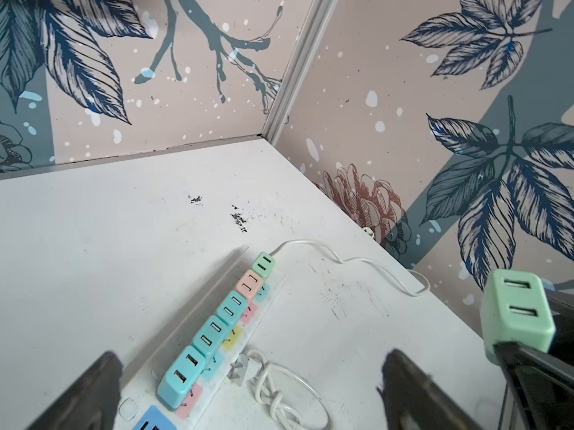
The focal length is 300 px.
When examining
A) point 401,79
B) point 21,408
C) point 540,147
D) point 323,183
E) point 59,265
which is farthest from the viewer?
point 323,183

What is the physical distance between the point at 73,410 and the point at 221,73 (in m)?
0.696

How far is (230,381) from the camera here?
384 millimetres

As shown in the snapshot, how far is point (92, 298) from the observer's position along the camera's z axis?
37.0 centimetres

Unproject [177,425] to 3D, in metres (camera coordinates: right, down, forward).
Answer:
(-0.108, 0.192, 0.303)

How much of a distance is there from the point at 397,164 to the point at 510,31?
282 millimetres

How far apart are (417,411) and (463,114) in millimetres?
641

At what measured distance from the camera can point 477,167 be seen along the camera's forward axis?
620mm

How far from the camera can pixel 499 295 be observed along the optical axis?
0.207 metres

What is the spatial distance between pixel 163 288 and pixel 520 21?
67.8 cm

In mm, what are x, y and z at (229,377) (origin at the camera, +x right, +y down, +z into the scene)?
(-71, 180, 373)

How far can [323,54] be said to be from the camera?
29.87 inches

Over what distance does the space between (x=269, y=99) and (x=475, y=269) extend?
0.612 meters

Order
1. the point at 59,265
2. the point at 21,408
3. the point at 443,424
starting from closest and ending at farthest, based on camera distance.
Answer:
the point at 443,424, the point at 21,408, the point at 59,265

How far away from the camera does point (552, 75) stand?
516 mm

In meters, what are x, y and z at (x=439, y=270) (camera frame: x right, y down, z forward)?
(0.330, 0.110, 0.731)

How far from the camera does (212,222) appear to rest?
0.552m

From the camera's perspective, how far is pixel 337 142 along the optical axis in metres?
0.795

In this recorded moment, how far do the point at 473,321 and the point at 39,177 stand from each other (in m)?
0.880

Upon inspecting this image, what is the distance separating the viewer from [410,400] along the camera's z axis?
8.6 cm

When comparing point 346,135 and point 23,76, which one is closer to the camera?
point 23,76

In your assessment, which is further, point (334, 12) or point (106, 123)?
point (334, 12)

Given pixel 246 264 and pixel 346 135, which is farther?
pixel 346 135
